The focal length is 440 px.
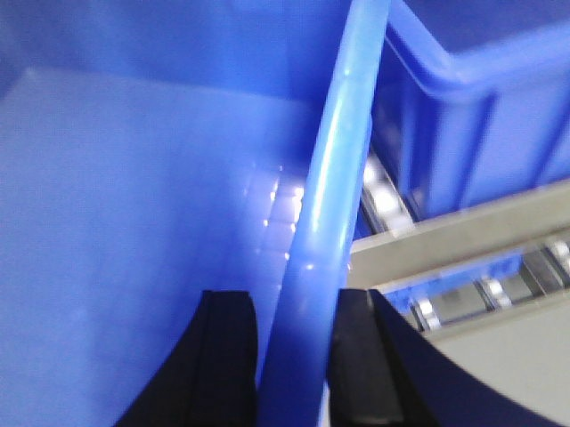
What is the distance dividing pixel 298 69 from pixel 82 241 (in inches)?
7.72

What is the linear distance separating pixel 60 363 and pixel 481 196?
329 mm

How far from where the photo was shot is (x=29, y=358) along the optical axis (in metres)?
0.271

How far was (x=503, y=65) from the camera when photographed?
23.9 centimetres

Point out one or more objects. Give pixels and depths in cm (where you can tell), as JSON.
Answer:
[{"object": "ribbed crate", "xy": [463, 107], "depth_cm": 27.1}, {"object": "roller track", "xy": [463, 297]}]

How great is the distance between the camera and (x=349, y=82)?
0.532ft

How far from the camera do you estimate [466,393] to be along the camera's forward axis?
0.233 ft

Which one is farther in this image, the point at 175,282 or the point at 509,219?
the point at 509,219

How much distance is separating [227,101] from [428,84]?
6.54 inches

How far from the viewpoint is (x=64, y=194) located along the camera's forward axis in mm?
329

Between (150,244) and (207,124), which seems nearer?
(150,244)

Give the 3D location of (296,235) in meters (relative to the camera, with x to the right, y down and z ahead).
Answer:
(0.004, 0.011, 0.126)

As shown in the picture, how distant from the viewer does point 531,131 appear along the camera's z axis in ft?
1.008

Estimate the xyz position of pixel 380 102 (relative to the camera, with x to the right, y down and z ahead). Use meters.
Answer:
(0.079, -0.079, 0.361)

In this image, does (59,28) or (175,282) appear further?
(59,28)

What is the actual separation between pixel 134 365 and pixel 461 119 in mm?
249

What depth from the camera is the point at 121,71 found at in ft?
1.225

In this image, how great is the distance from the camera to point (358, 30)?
18.1 centimetres
